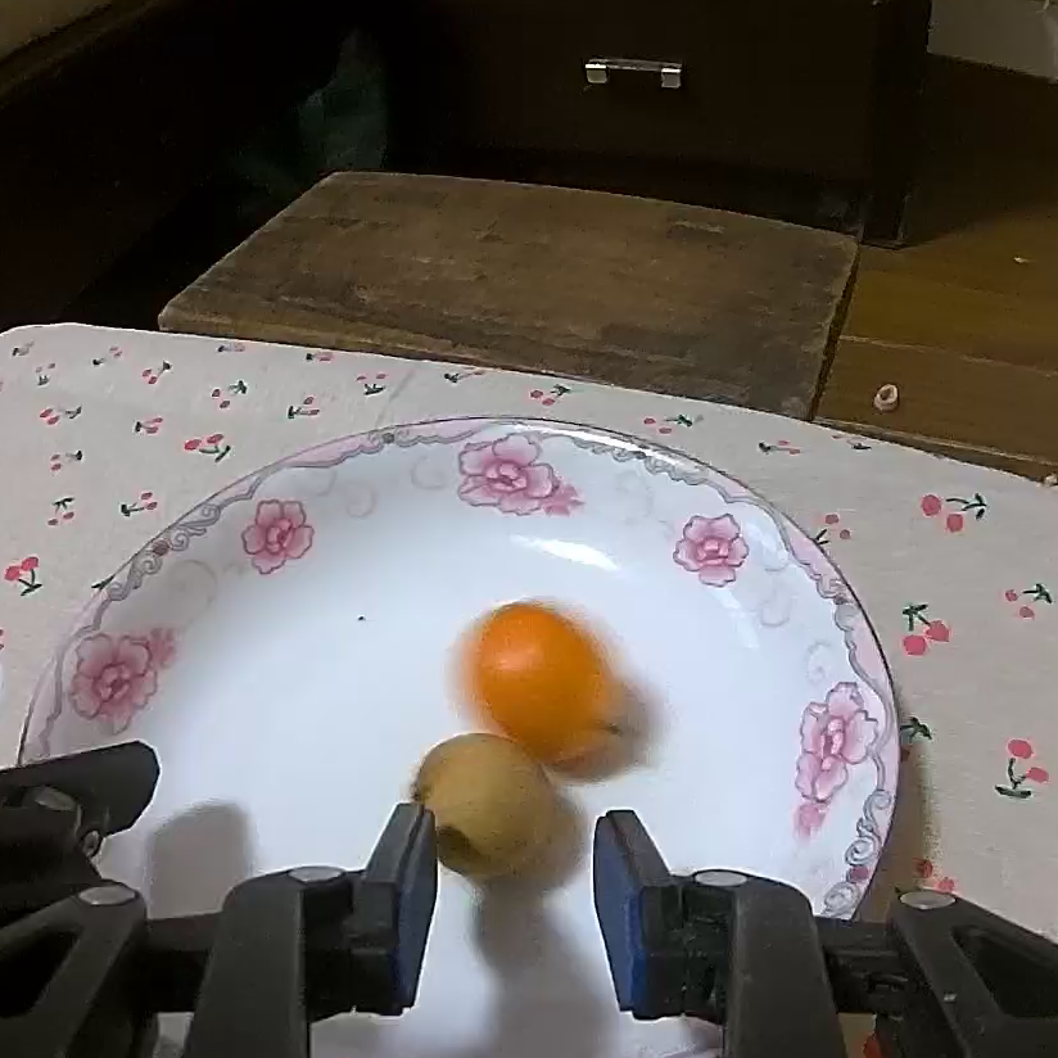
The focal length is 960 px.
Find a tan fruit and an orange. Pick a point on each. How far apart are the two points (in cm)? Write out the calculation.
Tan fruit: pixel (491, 796), depth ≈ 14.3 cm
Orange: pixel (541, 681), depth ≈ 19.8 cm
Offset in the image plane ≈ 1.6 cm
Depth offset = 19.8 - 14.3 = 5.5 cm
Distance = √(offset in the image plane² + depth offset²) = √(1.6² + 5.5²) = 5.7 cm
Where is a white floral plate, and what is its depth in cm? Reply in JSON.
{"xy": [284, 634], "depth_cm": 24.2}
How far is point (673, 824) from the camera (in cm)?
19.6
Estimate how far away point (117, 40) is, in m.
0.54
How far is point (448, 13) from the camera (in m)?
0.81
